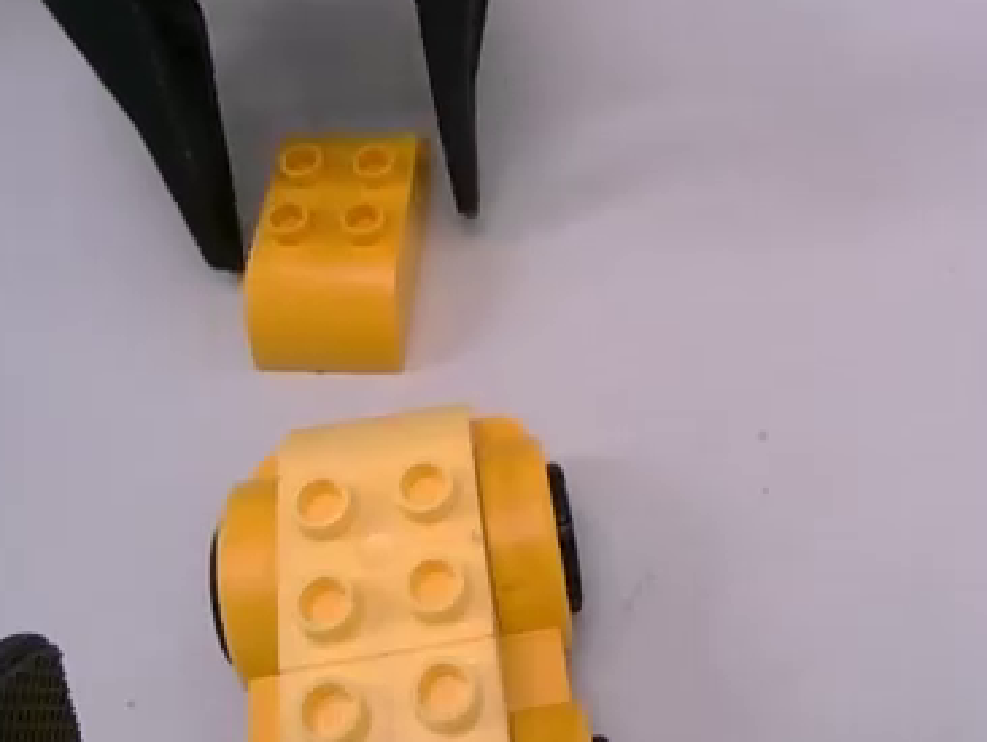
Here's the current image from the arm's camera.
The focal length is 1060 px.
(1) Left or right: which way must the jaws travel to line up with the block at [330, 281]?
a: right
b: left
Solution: b
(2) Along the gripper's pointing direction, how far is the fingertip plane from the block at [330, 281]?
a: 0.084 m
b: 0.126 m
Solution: b
